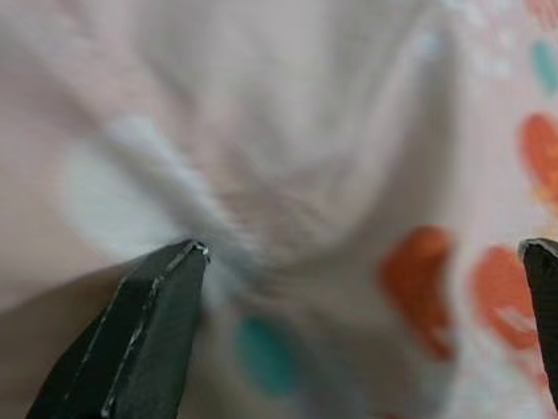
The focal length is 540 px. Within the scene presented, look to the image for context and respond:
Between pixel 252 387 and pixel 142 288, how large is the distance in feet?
0.12

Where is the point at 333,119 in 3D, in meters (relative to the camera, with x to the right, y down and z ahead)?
(0.012, -0.019, 0.117)

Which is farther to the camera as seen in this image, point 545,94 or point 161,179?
point 545,94

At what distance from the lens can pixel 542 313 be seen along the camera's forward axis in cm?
9.8

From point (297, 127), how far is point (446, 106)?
3.8 centimetres

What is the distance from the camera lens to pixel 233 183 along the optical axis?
109 mm

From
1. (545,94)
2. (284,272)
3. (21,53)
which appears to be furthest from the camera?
(545,94)

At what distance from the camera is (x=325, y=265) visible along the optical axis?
0.12 meters

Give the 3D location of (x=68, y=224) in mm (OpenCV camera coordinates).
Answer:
(-35, 2, 93)

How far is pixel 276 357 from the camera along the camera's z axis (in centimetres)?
11.0

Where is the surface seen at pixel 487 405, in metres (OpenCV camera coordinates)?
(0.046, 0.044, 0.118)

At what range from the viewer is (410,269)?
11.8cm

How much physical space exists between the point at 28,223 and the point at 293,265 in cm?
5.1

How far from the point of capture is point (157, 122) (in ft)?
0.33

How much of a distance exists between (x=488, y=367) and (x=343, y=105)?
0.07 m

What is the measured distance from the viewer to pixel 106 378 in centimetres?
7.3

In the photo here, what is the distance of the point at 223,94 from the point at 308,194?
2.7 centimetres

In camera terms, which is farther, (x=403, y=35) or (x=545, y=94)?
(x=545, y=94)

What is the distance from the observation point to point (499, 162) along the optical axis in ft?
0.45

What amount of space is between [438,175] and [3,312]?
3.54 inches

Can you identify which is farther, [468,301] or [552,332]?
[468,301]

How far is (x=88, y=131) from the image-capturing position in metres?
0.09

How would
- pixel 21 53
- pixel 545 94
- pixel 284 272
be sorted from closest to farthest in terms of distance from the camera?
pixel 21 53 → pixel 284 272 → pixel 545 94
